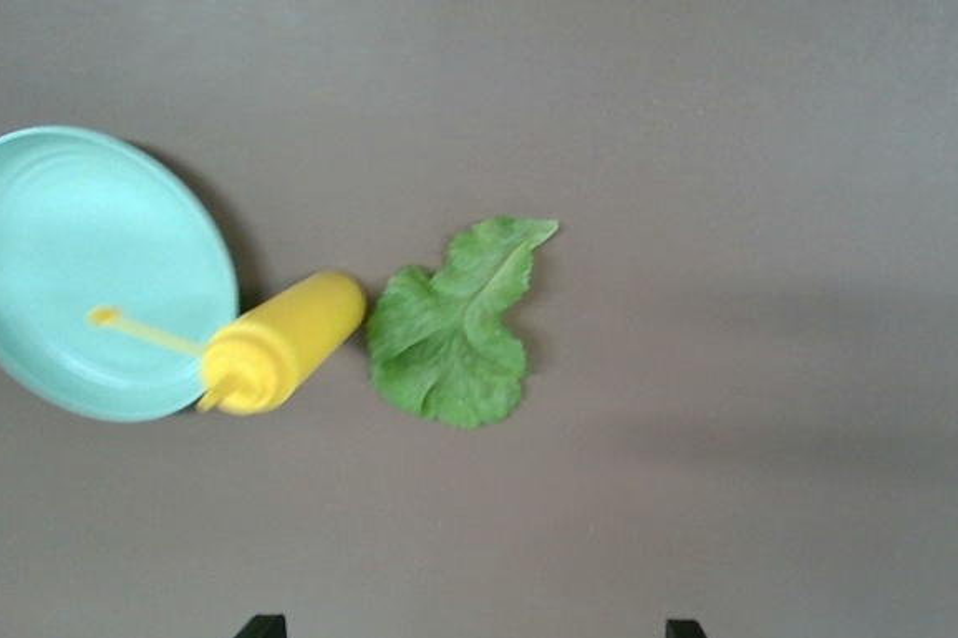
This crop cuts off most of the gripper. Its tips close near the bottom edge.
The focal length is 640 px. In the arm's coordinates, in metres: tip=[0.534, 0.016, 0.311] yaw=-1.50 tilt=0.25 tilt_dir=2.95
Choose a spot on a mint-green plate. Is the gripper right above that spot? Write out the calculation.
Mint-green plate: pixel (95, 227)
Where the gripper would land: (533, 332)
Offset right in the image ≈ -0.299 m
Offset up in the image ≈ 0.075 m
Image right, in the arm's axes = (cos(yaw), sin(yaw)) = (cos(-1.50), sin(-1.50)) = (0.071, -0.997)
Image up, in the arm's axes = (-sin(yaw), cos(yaw)) = (0.997, 0.071)
Move = offset right * image right + offset up * image up = -0.299 * (0.071, -0.997) + 0.075 * (0.997, 0.071) = (0.054, 0.303) m
Goal = tip + move = (0.534, 0.016) + (0.054, 0.303) = (0.588, 0.319) m
Distance to move = sqrt(0.054^2 + 0.303^2) = 0.308 m
Lined up (within 0.02 m)? 0.308 >= 0.02, so no
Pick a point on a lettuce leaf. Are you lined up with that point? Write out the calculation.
Lettuce leaf: pixel (448, 363)
Where the gripper would land: (533, 332)
Offset right in the image ≈ -0.060 m
Offset up in the image ≈ -0.021 m
Image right, in the arm's axes = (cos(yaw), sin(yaw)) = (cos(-1.50), sin(-1.50)) = (0.071, -0.997)
Image up, in the arm's axes = (-sin(yaw), cos(yaw)) = (0.997, 0.071)
Move = offset right * image right + offset up * image up = -0.060 * (0.071, -0.997) + (-0.021) * (0.997, 0.071) = (-0.025, 0.058) m
Goal = tip + move = (0.534, 0.016) + (-0.025, 0.058) = (0.509, 0.074) m
Distance to move = sqrt((-0.025)^2 + 0.058^2) = 0.063 m
Lined up (within 0.02 m)? 0.063 >= 0.02, so no
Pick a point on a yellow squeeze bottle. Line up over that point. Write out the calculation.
Yellow squeeze bottle: pixel (264, 355)
Where the gripper would land: (533, 332)
Offset right in the image ≈ -0.124 m
Offset up in the image ≈ 0.026 m (as if seen from straight overhead; perspective puts the point's pixel below the landing spot)
Image right, in the arm's axes = (cos(yaw), sin(yaw)) = (cos(-1.50), sin(-1.50)) = (0.071, -0.997)
Image up, in the arm's axes = (-sin(yaw), cos(yaw)) = (0.997, 0.071)
Move = offset right * image right + offset up * image up = -0.124 * (0.071, -0.997) + 0.026 * (0.997, 0.071) = (0.017, 0.125) m
Goal = tip + move = (0.534, 0.016) + (0.017, 0.125) = (0.551, 0.141) m
Distance to move = sqrt(0.017^2 + 0.125^2) = 0.126 m
Lined up already (within 0.02 m)? 0.126 >= 0.02, so no
